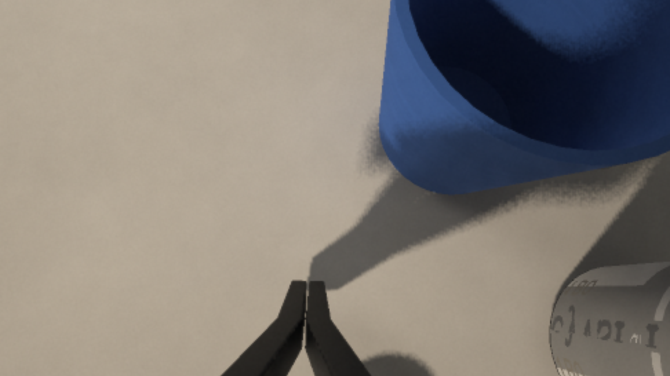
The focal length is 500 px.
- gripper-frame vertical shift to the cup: Up 3 inches.
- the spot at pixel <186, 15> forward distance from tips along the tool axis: 2 inches.
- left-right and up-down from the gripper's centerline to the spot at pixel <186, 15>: Left 2 inches; up 4 inches.
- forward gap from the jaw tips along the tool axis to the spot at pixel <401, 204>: 1 inch.
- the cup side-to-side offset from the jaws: Right 3 inches.
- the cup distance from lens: 7 inches.
